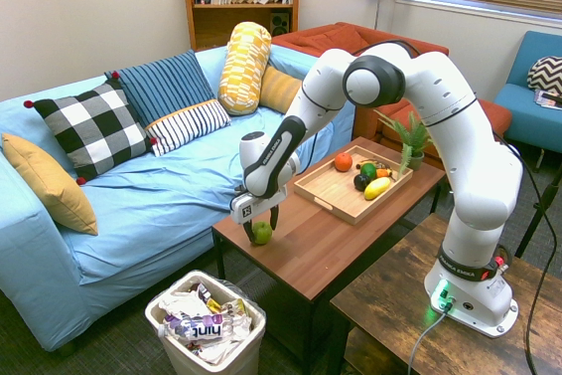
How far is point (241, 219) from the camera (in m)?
1.164
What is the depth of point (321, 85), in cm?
87.1
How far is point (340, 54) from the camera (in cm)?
85.4
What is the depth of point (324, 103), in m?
0.892
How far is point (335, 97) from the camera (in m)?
0.882
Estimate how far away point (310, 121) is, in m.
0.915
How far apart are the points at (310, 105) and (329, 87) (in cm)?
6.5
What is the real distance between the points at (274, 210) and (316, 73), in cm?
52.0
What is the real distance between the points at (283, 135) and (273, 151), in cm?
4.9
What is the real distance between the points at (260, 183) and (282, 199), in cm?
26.9
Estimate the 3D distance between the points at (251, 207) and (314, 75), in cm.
46.3
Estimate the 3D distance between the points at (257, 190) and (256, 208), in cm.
19.0
